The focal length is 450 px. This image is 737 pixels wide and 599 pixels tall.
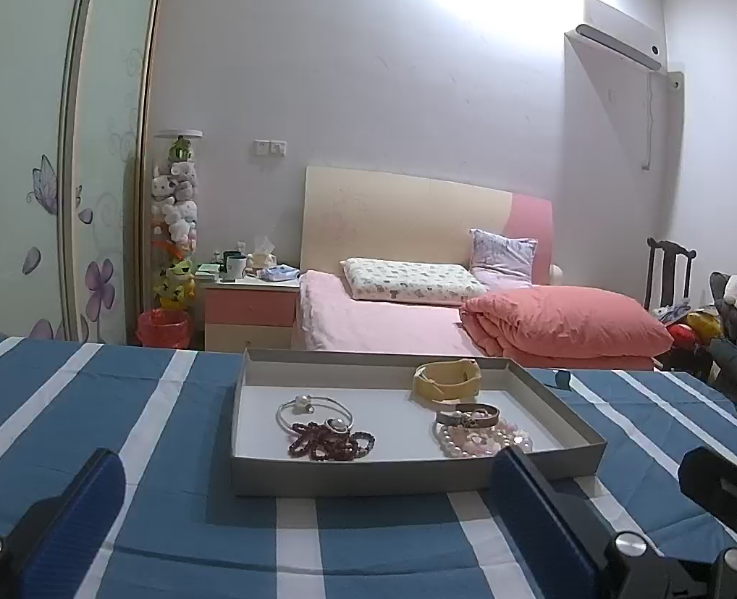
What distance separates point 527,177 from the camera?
252.8cm

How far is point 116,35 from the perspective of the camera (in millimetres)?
1470

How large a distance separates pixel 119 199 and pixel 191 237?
1.391 ft

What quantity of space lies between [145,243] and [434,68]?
188.3cm

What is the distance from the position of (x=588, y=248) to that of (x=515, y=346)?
1.747 meters

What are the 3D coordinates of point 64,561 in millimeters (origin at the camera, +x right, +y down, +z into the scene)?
(-59, 52, 61)

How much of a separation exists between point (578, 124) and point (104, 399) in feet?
9.783

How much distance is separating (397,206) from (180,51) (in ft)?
4.816

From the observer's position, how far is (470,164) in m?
2.448

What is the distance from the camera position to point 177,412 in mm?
382

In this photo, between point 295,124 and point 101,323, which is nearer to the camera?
point 101,323

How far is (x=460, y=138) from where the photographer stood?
240.2 cm

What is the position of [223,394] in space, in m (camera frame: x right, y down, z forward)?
(-0.148, 0.097, 0.432)

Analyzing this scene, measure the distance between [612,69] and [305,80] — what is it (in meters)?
2.128

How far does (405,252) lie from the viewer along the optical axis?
240.8 centimetres

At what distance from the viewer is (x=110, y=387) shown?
1.324ft

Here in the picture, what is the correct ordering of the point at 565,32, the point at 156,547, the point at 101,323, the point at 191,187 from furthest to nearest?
the point at 565,32 > the point at 191,187 > the point at 101,323 > the point at 156,547

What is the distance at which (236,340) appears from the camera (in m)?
2.083

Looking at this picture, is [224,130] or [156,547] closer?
[156,547]

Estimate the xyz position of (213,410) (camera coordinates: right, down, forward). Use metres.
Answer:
(-0.147, 0.106, 0.398)

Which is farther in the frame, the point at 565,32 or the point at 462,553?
the point at 565,32

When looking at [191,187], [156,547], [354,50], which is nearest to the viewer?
[156,547]

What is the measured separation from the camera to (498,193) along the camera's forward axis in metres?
2.456
